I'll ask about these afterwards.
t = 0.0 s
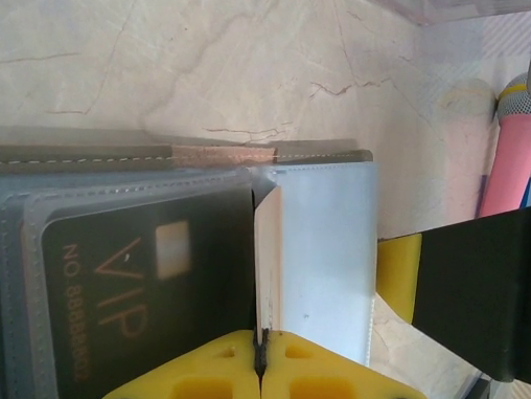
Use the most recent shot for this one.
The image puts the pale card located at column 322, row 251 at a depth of 15 centimeters.
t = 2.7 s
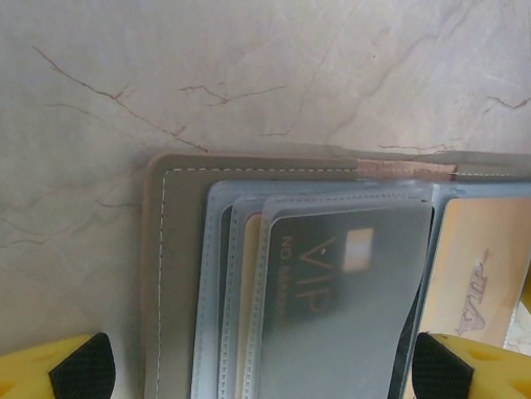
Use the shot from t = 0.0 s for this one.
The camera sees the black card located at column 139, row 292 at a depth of 9 centimeters.
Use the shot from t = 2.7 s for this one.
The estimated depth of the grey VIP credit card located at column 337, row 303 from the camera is 11 centimeters.
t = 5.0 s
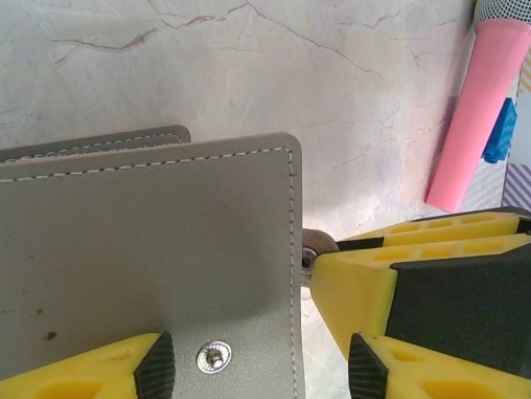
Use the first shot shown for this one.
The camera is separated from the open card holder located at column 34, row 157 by 8 centimeters.
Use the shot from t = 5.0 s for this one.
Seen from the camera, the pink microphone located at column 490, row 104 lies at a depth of 28 centimeters.
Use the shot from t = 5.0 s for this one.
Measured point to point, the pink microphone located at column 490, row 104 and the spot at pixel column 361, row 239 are 19 centimeters apart.
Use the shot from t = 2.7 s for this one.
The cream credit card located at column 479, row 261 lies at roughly 14 centimeters from the camera.
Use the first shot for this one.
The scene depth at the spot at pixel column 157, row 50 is 10 centimeters.
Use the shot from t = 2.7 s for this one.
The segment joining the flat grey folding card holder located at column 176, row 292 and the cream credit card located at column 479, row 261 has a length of 11 centimeters.
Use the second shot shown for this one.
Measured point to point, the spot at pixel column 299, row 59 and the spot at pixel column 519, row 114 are 10 centimeters apart.
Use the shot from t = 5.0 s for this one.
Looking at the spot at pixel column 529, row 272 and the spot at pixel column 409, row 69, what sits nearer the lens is the spot at pixel column 529, row 272.
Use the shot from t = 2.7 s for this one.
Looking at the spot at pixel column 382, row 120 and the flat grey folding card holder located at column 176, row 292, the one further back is the spot at pixel column 382, row 120.
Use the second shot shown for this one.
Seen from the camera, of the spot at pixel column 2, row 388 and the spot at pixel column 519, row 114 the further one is the spot at pixel column 519, row 114.
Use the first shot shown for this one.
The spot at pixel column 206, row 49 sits 11 centimeters from the camera.
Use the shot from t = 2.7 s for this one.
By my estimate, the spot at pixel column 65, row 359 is 7 centimeters from the camera.
